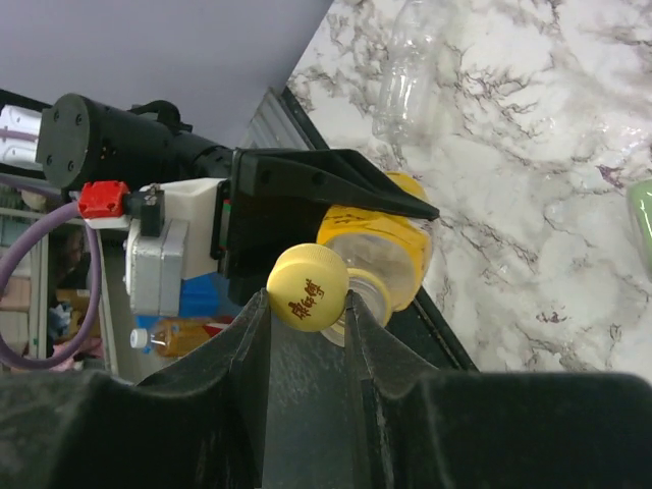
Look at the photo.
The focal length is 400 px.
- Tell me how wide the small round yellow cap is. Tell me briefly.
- 0.029 m, roughly.
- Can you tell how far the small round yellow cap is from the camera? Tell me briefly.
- Around 0.141 m.
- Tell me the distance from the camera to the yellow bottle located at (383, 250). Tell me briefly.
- The depth is 0.222 m.
